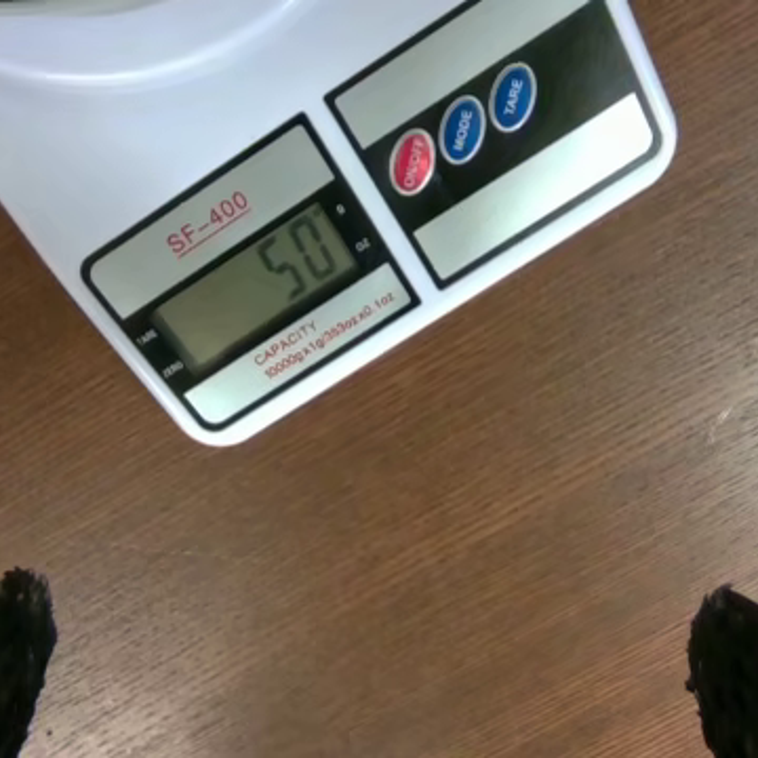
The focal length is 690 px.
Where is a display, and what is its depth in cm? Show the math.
Location: (295, 262)
Edge pixels: (172, 344), (338, 235)
Span in pixels = √((338 − 172)² + (344 − 235)²) = 199 px
Actual span ≈ 5.1 cm
Depth = focal length × actual span / span in pixels = 690 × 5.1 / 199 = 17.7 cm
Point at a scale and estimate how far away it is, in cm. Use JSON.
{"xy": [278, 169], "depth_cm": 16.6}
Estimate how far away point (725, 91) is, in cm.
18.7
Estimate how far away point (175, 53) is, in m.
0.15
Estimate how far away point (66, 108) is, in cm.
15.7
